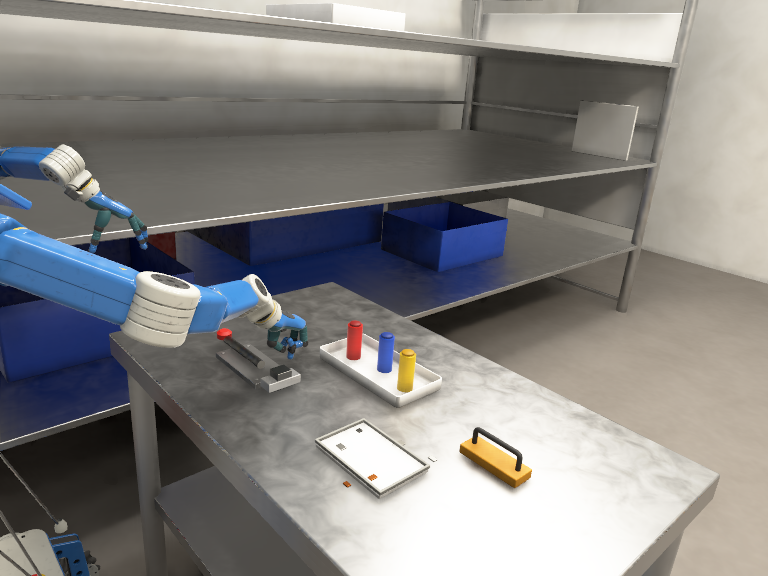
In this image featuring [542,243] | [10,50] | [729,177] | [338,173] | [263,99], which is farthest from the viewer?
[729,177]

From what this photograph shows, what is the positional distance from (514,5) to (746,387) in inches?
138.27

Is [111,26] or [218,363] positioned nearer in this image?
[218,363]

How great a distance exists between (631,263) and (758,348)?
2.911 feet

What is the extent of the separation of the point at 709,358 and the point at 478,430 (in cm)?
290.3

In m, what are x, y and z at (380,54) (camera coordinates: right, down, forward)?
(-0.025, -1.646, 4.209)

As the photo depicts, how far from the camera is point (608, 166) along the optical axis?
336.6cm

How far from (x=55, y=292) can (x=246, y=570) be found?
88.8cm

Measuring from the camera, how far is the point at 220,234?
3140 mm

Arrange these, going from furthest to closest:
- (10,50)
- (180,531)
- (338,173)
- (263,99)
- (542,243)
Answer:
1. (542,243)
2. (263,99)
3. (10,50)
4. (338,173)
5. (180,531)

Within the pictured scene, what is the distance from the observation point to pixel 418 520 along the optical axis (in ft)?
3.12

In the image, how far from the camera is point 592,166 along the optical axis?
3322mm

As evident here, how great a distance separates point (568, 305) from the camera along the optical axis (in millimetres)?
4081

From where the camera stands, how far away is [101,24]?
2991 millimetres

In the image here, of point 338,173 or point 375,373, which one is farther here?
point 338,173

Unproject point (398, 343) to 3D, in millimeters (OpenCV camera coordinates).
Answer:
(37, 143, 1542)

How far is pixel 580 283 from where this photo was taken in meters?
4.53

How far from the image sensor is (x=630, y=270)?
12.862 ft

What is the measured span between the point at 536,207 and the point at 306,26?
4726 mm

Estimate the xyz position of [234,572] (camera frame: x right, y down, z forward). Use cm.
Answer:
(-35.6, 67.7, 142.0)

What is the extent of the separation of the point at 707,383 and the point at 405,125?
8.968 feet

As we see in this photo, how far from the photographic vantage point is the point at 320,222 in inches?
125.18

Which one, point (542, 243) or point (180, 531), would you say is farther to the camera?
point (542, 243)
